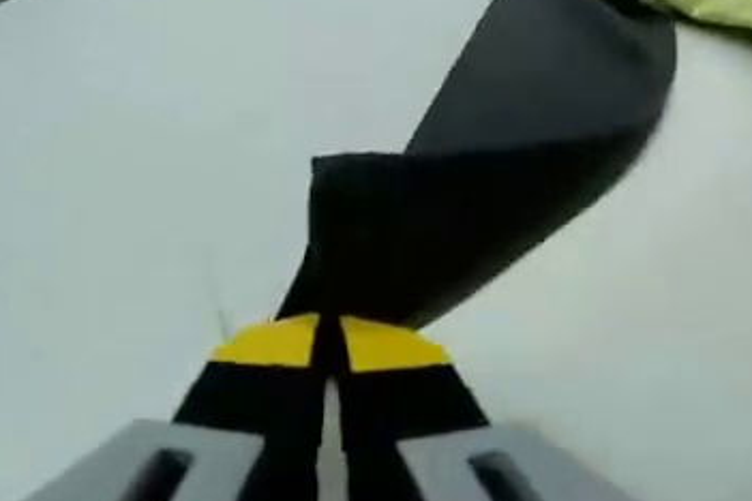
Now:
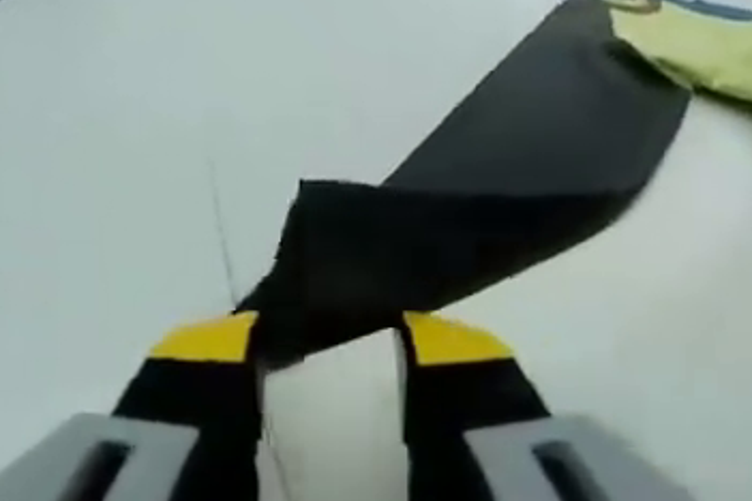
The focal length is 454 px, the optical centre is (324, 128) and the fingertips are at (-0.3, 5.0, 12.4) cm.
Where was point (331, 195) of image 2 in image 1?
[351, 169]
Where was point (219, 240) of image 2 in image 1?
[227, 239]
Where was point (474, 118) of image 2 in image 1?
[477, 69]
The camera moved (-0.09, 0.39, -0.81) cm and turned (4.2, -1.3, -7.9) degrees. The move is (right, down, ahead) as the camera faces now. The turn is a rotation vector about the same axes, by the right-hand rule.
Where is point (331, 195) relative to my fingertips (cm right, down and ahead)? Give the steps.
Match in image 1: (351, 169)
Lens distortion: too large to triangulate
Estimated depth: about 17.7 cm
Right of the camera = (x - centre x) * depth / focal length = (331 - 324) * 17.7 / 454 = 0.3 cm
Down from the camera = (y - centre y) * depth / focal length = (195 - 128) * 17.7 / 454 = 2.6 cm
From the fingertips = (right, down, depth) - fingertips = (0.3, 2.6, 17.7) - (-0.3, 5.0, 12.4) = (0.6, -2.4, 5.3) cm
Between the fingers? no
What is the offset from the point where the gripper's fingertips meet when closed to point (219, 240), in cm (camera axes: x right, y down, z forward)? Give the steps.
Match in image 1: (227, 239)
Lens distortion: too large to triangulate
Estimated depth: about 19.4 cm
Right of the camera: about -4.7 cm
Down from the camera: about 5.0 cm
From the fingertips = (right, down, depth) - fingertips = (-4.7, 5.0, 19.4) - (-0.3, 5.0, 12.4) = (-4.4, 0.0, 7.0) cm
Between the fingers? no
